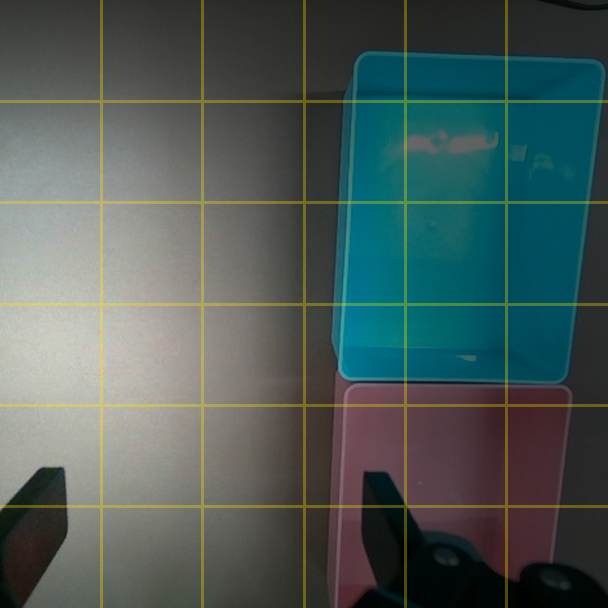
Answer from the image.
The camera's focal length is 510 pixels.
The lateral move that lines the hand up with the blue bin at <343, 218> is 4 inches right.
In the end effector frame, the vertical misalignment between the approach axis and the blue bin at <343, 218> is 4 inches up.
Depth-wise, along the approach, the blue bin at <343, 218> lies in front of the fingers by 15 inches.
